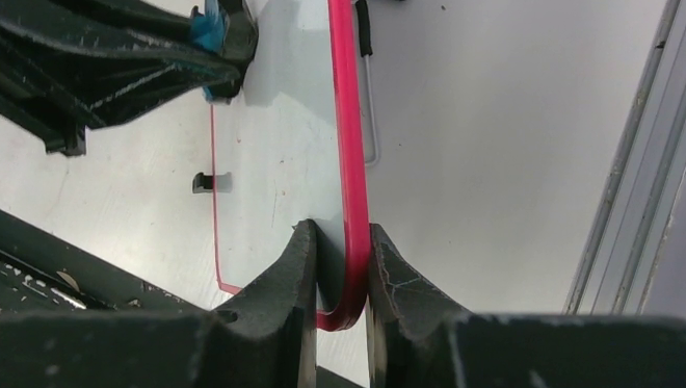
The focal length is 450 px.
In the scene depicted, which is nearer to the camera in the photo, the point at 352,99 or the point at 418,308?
the point at 418,308

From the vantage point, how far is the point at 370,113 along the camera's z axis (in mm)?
392

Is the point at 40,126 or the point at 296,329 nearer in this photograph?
the point at 296,329

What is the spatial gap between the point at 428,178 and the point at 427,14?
147 millimetres

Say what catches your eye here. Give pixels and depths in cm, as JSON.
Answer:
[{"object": "metal frame rail", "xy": [658, 117], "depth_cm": 34.1}]

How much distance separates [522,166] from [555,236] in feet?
0.197

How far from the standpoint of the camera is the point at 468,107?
0.374 meters

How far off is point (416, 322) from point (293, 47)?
122 millimetres

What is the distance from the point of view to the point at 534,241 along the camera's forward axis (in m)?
0.351

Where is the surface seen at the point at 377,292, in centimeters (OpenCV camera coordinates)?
(0.7, 2.0, 9.3)

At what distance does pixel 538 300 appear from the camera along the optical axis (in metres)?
0.347

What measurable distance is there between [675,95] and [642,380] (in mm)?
398

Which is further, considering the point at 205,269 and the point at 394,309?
the point at 205,269

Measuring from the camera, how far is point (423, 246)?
372 millimetres

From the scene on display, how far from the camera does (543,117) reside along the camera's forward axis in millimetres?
359

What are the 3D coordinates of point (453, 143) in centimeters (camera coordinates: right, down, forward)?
(9.3, -4.3, 37.4)

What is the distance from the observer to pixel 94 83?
0.719 feet

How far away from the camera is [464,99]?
1.233 ft
